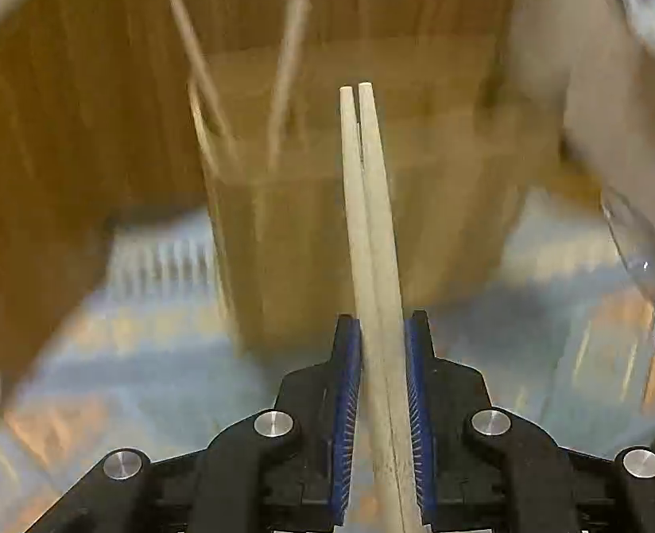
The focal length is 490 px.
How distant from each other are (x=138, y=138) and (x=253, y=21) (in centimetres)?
40.0

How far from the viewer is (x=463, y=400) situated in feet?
0.29

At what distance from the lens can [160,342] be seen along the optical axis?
283mm

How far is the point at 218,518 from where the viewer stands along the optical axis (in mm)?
64

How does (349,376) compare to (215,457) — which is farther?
(349,376)

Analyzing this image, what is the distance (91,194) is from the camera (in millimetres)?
1100

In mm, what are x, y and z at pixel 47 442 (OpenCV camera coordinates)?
(-160, 103, 232)

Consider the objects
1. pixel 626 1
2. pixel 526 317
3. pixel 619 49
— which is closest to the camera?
pixel 526 317

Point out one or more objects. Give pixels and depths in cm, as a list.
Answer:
- tan slatted plastic basket [450,200]: 23.6 cm

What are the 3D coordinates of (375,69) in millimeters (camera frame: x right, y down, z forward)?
(24, -105, 245)

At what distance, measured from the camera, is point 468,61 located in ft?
0.84

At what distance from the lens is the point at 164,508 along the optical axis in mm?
72

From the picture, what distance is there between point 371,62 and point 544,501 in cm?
23.0

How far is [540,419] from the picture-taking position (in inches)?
10.36

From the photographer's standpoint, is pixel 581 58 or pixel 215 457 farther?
pixel 581 58

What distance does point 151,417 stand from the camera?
0.826 ft

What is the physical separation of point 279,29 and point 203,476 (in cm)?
103.5

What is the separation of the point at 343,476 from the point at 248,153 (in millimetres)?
141
